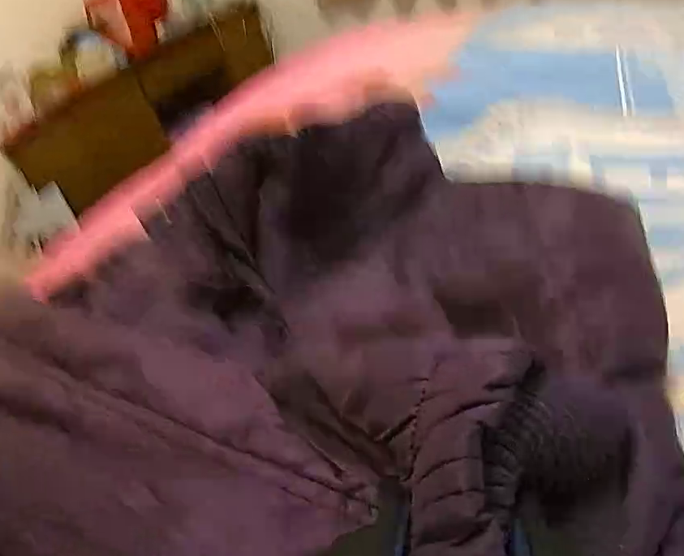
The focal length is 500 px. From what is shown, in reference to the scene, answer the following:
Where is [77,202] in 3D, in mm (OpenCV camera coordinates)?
(-934, -293, 1565)

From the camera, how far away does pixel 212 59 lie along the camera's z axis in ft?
5.889

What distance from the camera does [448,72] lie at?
593 mm

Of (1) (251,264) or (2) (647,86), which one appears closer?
(1) (251,264)

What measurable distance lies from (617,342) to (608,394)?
0.025 meters

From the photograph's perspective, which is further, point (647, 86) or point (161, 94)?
point (161, 94)

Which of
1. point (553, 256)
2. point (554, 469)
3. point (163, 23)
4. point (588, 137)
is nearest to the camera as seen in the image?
point (554, 469)

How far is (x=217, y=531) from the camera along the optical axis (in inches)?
5.93

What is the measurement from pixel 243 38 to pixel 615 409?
2141mm

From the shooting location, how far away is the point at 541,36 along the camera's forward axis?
65.6cm

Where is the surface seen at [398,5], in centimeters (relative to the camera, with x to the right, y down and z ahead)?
(16.2, -108.6, 176.6)

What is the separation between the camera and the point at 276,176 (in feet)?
0.930

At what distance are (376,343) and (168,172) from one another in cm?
48.8

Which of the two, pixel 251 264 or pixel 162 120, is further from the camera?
pixel 162 120

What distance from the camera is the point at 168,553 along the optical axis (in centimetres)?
14.8

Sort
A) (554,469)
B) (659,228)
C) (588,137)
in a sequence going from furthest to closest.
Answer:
(588,137) > (659,228) > (554,469)

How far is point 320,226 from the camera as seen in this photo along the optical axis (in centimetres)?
26.5

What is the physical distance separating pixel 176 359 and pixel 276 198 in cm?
10.5

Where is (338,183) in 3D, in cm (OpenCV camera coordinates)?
(-0.3, -5.2, 27.3)

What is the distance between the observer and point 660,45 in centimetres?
51.4

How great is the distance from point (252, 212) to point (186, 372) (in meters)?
0.105

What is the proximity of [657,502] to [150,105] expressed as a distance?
1791 millimetres

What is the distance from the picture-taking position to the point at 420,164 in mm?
283
